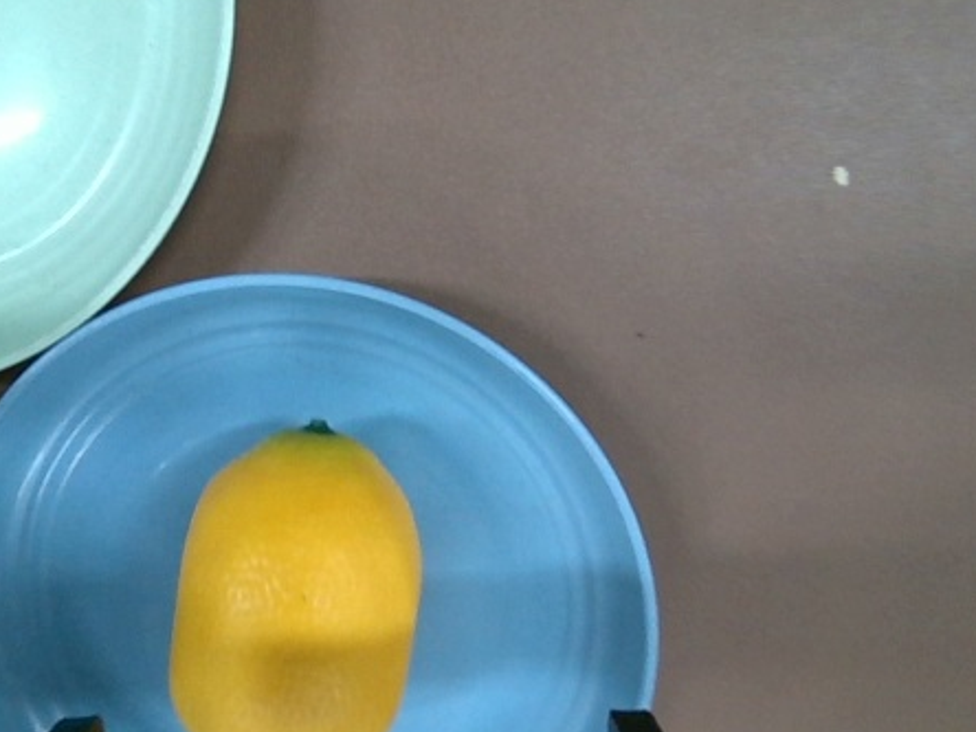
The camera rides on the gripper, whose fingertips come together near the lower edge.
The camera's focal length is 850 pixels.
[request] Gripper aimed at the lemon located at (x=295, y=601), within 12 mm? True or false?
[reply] False
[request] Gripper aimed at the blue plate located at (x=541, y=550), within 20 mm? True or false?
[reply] False
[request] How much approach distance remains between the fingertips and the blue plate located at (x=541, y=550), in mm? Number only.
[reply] 73
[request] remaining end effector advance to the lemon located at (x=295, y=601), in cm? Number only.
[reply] 2.6
